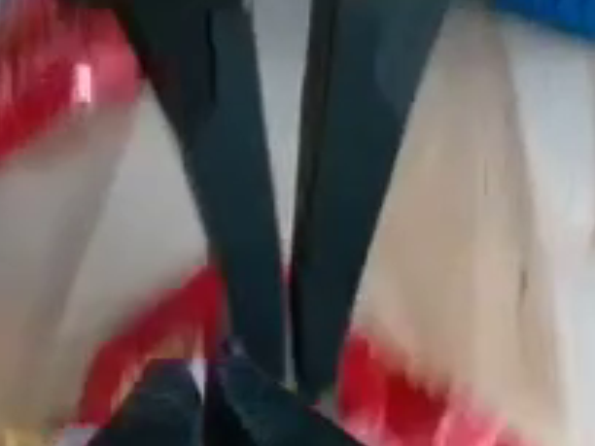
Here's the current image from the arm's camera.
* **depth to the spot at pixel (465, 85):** 253 mm.
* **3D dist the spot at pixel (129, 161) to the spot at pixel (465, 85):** 99 mm.
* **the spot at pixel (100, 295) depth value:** 163 mm.
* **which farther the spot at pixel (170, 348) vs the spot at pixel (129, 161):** The spot at pixel (129, 161).
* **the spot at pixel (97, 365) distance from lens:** 139 mm.
